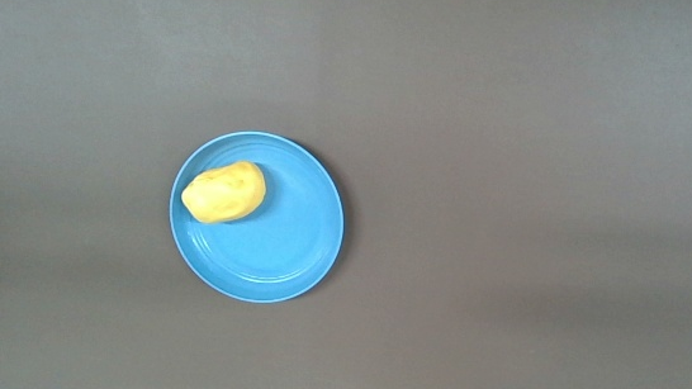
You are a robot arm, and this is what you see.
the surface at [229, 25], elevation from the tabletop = 0.0 centimetres
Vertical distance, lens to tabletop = 56.1 centimetres
